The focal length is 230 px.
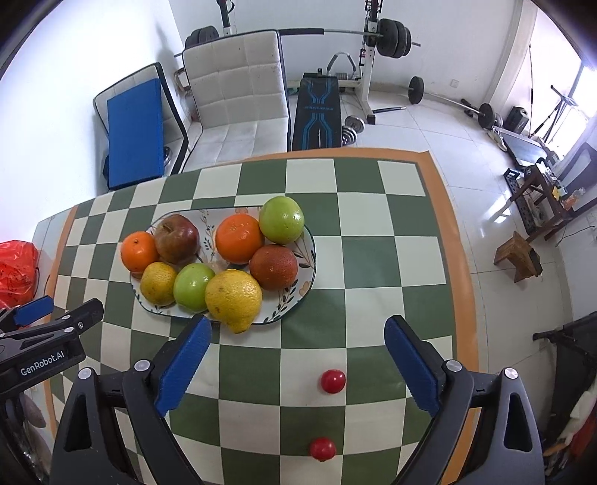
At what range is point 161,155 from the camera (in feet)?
2.433

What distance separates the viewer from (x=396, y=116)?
1.493 m

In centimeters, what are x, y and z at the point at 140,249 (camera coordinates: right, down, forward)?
(-20.6, -0.5, 25.4)

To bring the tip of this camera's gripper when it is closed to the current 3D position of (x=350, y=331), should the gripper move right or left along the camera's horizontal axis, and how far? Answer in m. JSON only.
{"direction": "right", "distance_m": 0.065}

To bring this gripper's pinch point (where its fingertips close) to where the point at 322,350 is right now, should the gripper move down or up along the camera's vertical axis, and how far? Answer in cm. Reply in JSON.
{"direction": "down", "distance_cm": 8.1}

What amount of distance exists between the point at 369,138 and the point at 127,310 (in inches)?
62.45

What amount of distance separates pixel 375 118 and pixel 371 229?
5.170ft

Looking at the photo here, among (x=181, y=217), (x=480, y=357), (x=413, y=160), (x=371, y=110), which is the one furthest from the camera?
(x=371, y=110)

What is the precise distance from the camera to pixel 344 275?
0.958 feet

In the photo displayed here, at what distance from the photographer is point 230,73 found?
67.1 centimetres

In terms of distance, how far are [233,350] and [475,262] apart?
1313 millimetres

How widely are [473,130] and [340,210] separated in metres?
2.289

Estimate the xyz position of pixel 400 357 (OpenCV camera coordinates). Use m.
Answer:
(0.048, 0.048, 0.090)

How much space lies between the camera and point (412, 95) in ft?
5.018

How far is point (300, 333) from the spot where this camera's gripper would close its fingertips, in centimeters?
15.1

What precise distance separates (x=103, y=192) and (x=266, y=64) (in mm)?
921

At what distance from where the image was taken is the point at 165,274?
24.9 centimetres

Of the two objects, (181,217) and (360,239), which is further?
(360,239)

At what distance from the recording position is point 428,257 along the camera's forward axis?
11.55 inches

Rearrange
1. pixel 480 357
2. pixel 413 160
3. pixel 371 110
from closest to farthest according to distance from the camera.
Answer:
1. pixel 413 160
2. pixel 480 357
3. pixel 371 110

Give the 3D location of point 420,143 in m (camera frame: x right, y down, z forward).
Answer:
(0.902, -0.796, 1.363)

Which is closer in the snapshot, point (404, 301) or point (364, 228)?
point (404, 301)

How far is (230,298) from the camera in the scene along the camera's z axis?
8.34 inches

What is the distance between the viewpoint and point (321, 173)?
35.7 centimetres

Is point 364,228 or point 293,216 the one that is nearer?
point 293,216

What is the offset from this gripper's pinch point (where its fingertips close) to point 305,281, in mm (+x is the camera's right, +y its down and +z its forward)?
(9, -4, 137)

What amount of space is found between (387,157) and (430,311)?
272 mm
